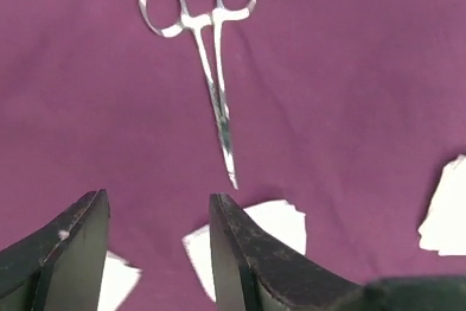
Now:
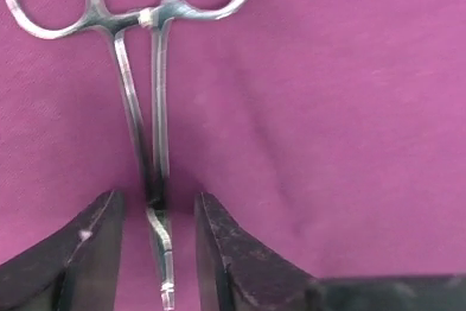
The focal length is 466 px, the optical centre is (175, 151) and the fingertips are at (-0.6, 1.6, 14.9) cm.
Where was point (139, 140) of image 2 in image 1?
[213, 95]
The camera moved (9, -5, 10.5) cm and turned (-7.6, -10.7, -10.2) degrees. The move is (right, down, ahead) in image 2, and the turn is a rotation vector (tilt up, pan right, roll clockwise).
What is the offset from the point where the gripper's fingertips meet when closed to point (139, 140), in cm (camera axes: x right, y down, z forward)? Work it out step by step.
Same point in image 1: (213, 95)
Lens distortion: small
Corrected for the turn = (213, 95) rotated by (7.6, 10.7, 10.2) degrees = (321, 44)
Parallax in x = 321 - 139 = 182 px
Pixels from centre = 321 - 175 = 146 px
Depth = (focal length × move right - pixels from centre × move ahead) / parallax = (466 × 9 - 146 × 10.5) / 182 = (4194 - 1533) / 182 = 2661 / 182 = 14.6 cm
Right of the camera = (x - centre x) × depth / focal length = (139 - 175) × 14.6 / 466 = -1.1 cm
Down from the camera = (y - centre y) × depth / focal length = (140 - 151) × 14.6 / 466 = -0.3 cm
From the fingertips = (right, down, depth) - fingertips = (-1.1, -0.3, 14.6) - (-0.6, 1.6, 14.9) = (-0.5, -1.9, -0.3) cm
If I closed now, would that point be between the fingertips? maybe
